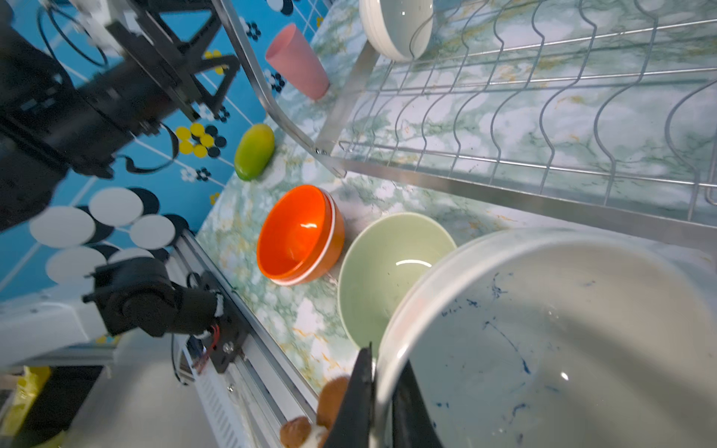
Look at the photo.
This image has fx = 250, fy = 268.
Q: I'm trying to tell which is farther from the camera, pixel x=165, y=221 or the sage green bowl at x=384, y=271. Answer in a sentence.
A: It would be pixel x=165, y=221.
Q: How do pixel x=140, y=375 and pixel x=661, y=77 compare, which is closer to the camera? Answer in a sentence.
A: It looks like pixel x=661, y=77 is nearer.
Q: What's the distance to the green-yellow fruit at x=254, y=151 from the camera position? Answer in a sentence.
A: The camera is 0.500m from the green-yellow fruit at x=254, y=151.
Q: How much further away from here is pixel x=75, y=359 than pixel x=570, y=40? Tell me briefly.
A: Just about 0.251m.
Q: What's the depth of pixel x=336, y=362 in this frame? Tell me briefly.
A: 0.271m, roughly.
